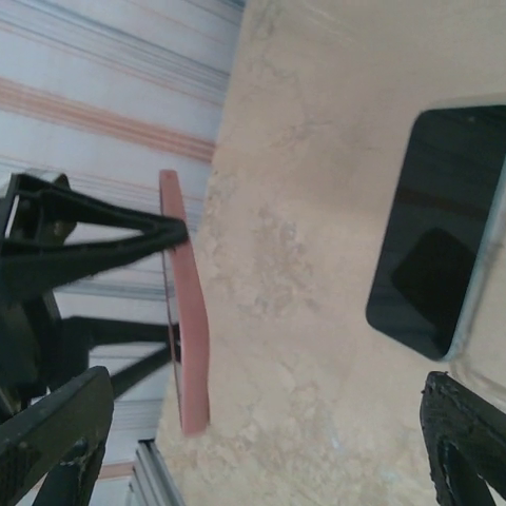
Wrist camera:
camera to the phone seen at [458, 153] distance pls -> Maybe 24.2 cm.
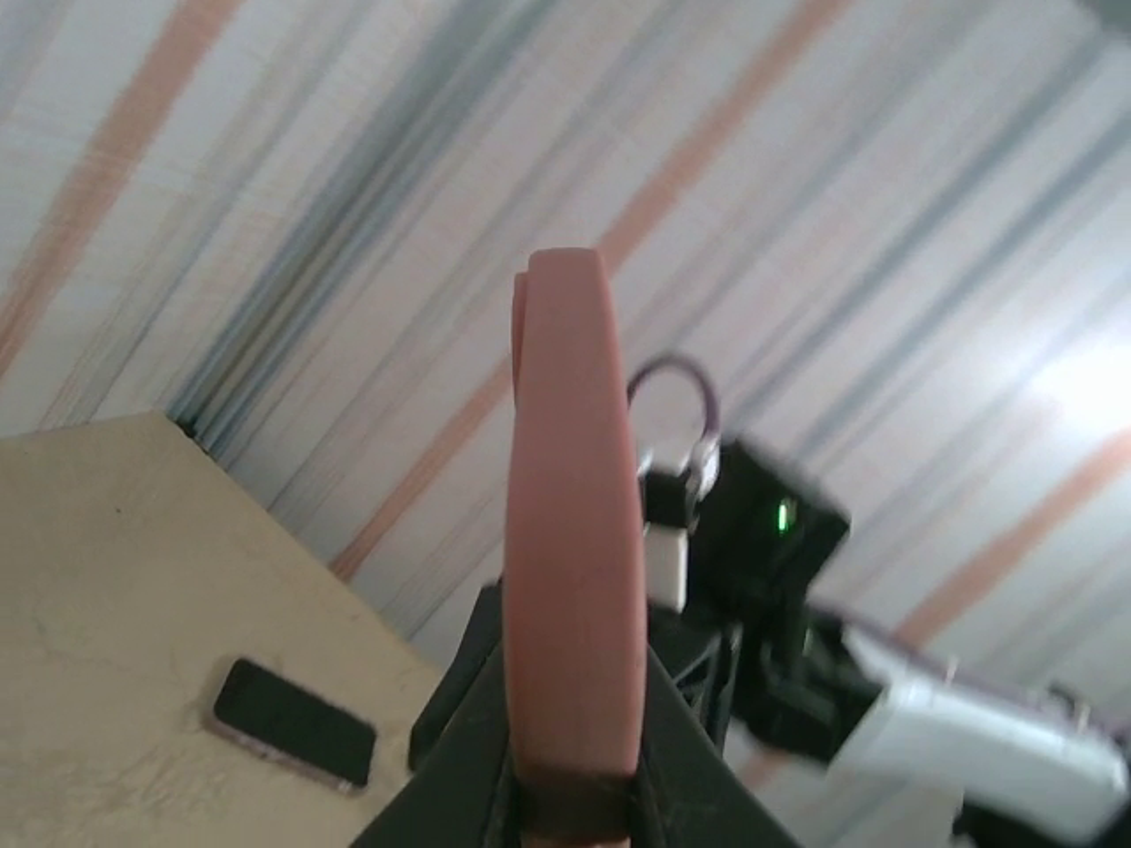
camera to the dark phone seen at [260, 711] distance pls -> Maybe 56.4 cm.
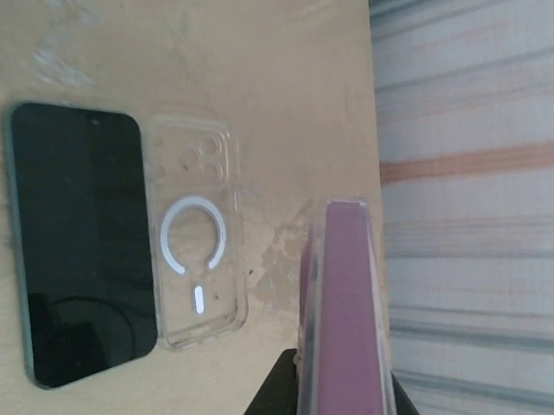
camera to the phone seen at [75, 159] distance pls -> Maybe 23.0 cm.
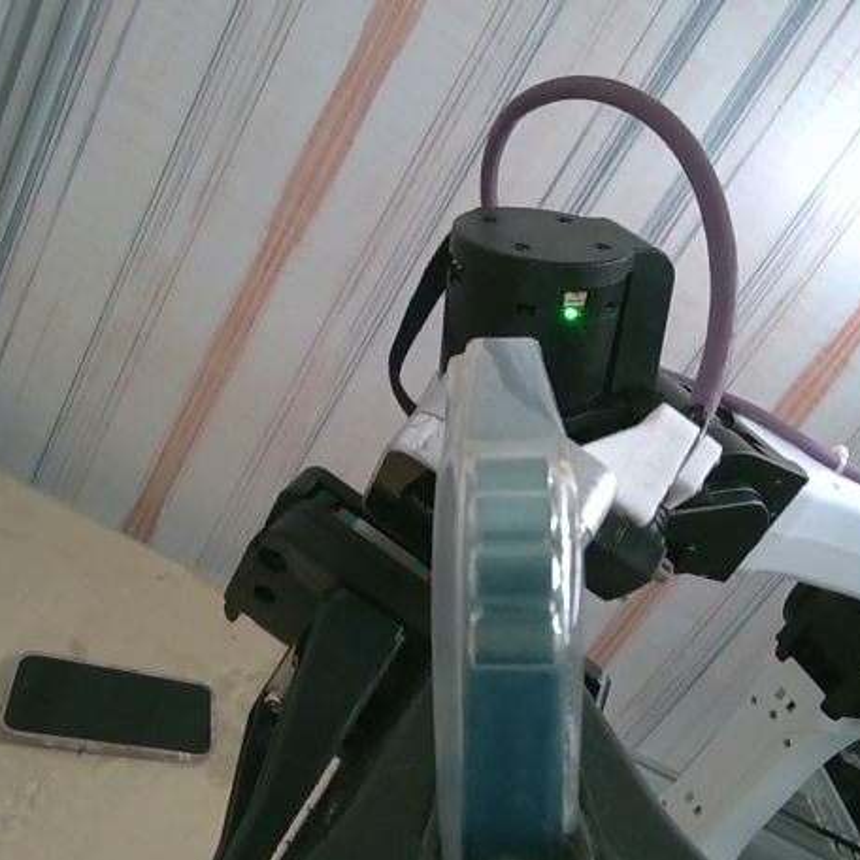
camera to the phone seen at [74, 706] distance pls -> Maybe 53.6 cm.
